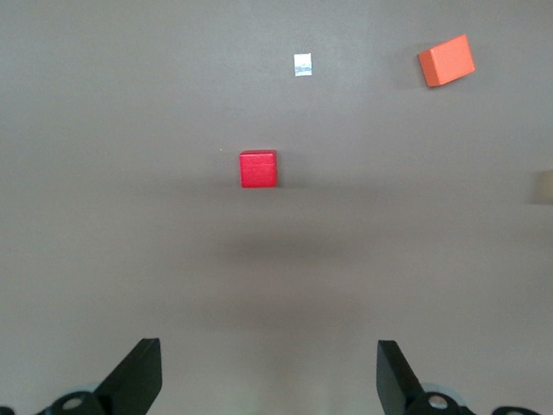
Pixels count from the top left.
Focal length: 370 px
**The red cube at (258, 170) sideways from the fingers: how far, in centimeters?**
For the red cube at (258, 170): 4.1cm left.

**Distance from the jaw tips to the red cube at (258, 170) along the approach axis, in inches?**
14.3in in the pointing direction.

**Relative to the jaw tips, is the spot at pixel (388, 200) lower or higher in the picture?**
In the picture, the spot at pixel (388, 200) appears higher than the jaw tips.

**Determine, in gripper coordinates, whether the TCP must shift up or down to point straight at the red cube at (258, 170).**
Move up.

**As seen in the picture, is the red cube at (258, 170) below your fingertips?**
No.

